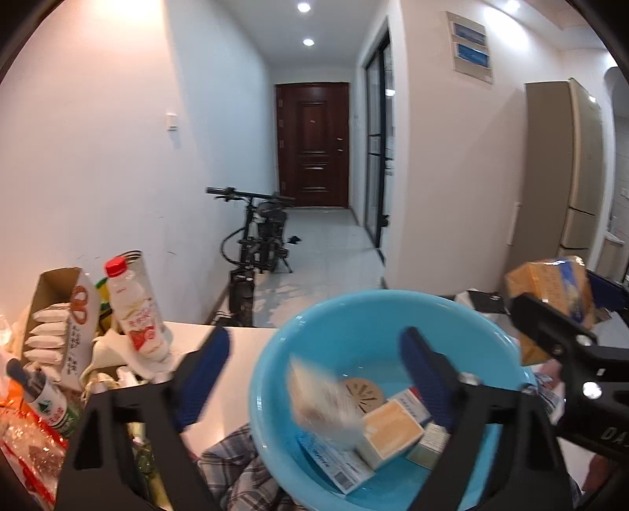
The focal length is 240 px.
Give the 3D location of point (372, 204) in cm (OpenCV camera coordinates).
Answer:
(68.5, -67.4, 269.3)

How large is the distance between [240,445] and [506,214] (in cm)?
188.3

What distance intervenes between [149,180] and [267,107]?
103.93 inches

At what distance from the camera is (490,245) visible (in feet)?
4.577

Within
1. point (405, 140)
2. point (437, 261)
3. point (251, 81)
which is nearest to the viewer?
point (405, 140)

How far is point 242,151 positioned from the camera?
203.9cm

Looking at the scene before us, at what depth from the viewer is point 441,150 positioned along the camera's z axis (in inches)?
45.56

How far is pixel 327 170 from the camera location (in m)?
3.667

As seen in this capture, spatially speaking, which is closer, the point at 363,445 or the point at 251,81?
the point at 363,445

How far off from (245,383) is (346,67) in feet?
13.501

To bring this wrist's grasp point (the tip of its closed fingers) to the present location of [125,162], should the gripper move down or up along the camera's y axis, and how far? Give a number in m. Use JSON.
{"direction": "up", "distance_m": 0.427}

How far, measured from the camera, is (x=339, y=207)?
395.1 cm

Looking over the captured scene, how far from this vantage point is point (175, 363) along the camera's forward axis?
342mm

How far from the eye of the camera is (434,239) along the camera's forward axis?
1.409 m

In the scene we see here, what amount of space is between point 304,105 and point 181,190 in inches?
117.37

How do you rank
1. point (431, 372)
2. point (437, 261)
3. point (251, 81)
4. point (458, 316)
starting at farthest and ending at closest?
point (251, 81)
point (437, 261)
point (458, 316)
point (431, 372)

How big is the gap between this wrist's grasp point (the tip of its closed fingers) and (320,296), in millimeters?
1675

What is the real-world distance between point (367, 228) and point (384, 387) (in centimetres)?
277.3

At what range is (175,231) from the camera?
1.108 metres

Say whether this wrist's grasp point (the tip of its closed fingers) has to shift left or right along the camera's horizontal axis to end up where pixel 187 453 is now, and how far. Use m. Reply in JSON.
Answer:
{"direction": "left", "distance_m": 0.034}

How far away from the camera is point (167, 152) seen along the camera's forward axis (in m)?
0.945

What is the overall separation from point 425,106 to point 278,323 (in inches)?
63.38

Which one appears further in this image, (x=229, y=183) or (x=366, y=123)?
(x=366, y=123)

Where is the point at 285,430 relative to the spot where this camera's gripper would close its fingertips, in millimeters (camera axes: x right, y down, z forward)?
(-26, 126, 60)

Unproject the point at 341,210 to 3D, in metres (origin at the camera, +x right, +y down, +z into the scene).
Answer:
(0.466, -0.865, 3.895)

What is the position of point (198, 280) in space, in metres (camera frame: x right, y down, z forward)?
(-0.704, 0.107, 1.370)

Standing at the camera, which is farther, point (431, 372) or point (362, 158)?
point (362, 158)
